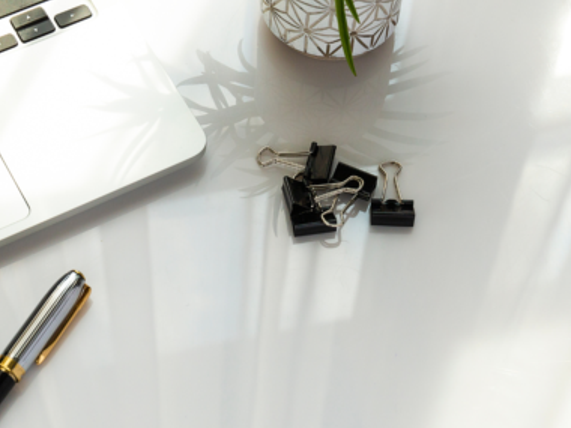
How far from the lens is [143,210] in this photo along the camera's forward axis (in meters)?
0.55

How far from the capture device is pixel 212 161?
57cm

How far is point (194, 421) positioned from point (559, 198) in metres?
0.29

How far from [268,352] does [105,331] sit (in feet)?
0.34

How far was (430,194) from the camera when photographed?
56cm

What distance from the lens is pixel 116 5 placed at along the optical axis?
0.59m

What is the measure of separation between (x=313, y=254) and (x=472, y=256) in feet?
0.35

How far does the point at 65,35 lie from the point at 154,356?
243mm

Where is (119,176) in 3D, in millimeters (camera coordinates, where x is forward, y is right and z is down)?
(533, -111, -25)

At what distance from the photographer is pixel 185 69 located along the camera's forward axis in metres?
0.61

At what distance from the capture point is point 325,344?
0.51 m

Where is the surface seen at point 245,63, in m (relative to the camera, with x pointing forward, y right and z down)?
(0.61, -0.03, -0.12)

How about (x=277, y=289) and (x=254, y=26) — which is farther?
(x=254, y=26)

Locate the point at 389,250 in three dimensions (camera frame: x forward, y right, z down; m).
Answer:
(0.54, 0.07, 0.02)

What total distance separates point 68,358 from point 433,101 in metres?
0.32

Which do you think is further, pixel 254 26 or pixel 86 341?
pixel 254 26

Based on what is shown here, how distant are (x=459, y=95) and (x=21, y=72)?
0.32 m

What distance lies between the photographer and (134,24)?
23.0 inches

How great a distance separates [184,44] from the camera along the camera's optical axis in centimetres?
62

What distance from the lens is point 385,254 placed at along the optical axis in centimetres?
54
